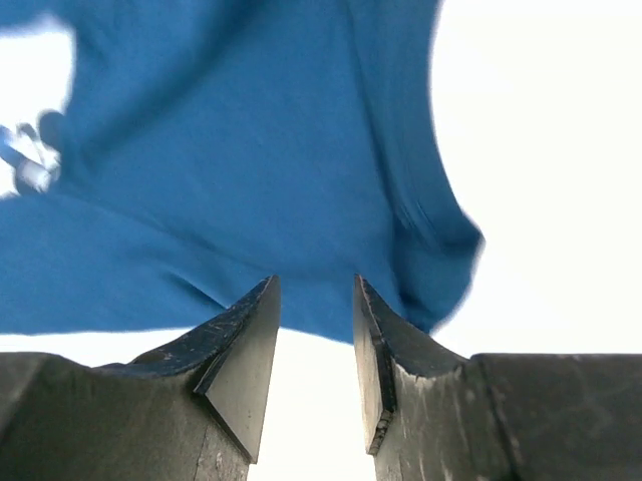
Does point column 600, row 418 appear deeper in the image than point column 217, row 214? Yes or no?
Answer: no
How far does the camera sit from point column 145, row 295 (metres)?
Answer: roughly 0.246 m
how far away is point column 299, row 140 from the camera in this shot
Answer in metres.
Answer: roughly 0.205 m
